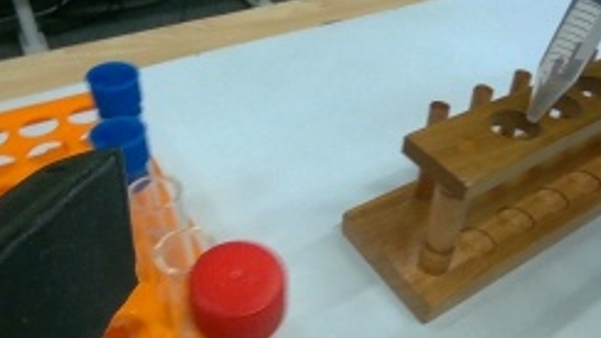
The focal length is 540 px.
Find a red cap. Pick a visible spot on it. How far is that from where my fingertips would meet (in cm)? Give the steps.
Where the fingertips would meet: pixel (389, 179), depth ≈ 11.2 cm
Red cap: pixel (237, 280), depth ≈ 10.9 cm
Ahead = object depth - fingertip depth = 10.9 - 11.2 = -0.3 cm
Right of the fingertips ≈ -3.1 cm
Down from the fingertips ≈ 2.0 cm
Straight-line distance = √(ahead² + right² + down²) = √((-0.3)² + (-3.1)² + 2.0²) = 3.7 cm
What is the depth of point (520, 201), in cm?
29.0
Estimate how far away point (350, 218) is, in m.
0.272
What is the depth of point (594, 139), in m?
0.341
